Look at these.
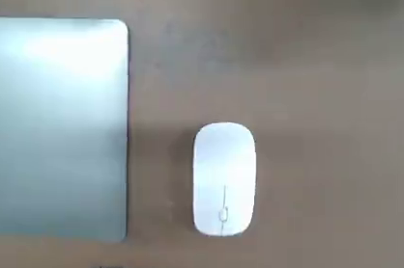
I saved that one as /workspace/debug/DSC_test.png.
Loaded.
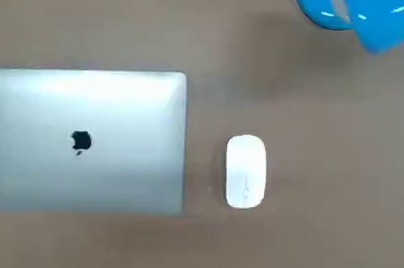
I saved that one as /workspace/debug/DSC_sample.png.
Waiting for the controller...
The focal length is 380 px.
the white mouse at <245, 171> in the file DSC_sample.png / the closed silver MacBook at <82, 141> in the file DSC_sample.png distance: 24.6 cm
